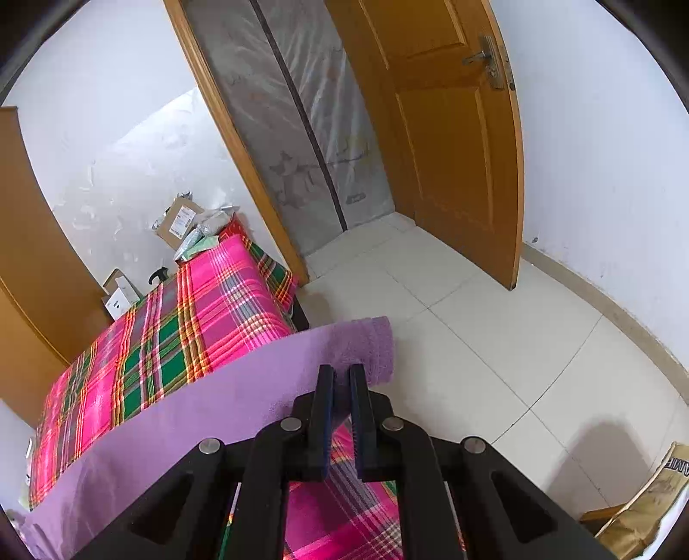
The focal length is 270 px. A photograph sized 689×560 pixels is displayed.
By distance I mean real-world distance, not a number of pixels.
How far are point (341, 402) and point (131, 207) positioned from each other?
133.3 centimetres

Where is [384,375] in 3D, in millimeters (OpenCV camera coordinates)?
(23, 39, 137)

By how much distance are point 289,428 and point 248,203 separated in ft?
4.084

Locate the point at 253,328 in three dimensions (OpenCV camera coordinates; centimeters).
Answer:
(-8.1, 2.5, 23.3)

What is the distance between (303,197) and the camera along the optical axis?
1512 millimetres

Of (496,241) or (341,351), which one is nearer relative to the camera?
(341,351)

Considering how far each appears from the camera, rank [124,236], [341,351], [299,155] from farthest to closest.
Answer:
[299,155] → [124,236] → [341,351]

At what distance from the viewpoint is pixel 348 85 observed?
1.196m

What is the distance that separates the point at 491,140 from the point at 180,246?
1251mm

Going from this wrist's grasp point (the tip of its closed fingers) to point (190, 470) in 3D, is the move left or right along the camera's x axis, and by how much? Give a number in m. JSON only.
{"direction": "left", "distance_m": 0.043}

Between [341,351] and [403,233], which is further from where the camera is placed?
[403,233]

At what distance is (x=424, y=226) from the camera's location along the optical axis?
1512mm

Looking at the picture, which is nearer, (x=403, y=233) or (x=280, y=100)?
(x=280, y=100)

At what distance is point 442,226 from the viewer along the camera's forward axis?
1.315 metres

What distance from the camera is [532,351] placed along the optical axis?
0.780 m

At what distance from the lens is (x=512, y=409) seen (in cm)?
67.7

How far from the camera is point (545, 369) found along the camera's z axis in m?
0.710

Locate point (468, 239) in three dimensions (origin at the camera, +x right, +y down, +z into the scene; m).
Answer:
(0.614, -0.303, 1.154)

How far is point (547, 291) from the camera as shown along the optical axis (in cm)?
91.3

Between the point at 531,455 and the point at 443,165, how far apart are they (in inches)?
46.91

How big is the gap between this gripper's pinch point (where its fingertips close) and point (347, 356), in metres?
0.013

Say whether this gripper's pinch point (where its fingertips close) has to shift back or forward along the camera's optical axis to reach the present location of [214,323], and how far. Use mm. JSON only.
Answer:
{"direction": "forward", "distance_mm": 131}

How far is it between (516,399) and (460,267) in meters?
0.717

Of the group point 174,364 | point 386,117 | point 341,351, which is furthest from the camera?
point 386,117

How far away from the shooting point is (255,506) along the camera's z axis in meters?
0.044

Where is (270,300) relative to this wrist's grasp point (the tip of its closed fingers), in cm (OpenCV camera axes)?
(-8.0, -3.8, 15.3)

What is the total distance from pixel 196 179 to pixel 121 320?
0.862 m
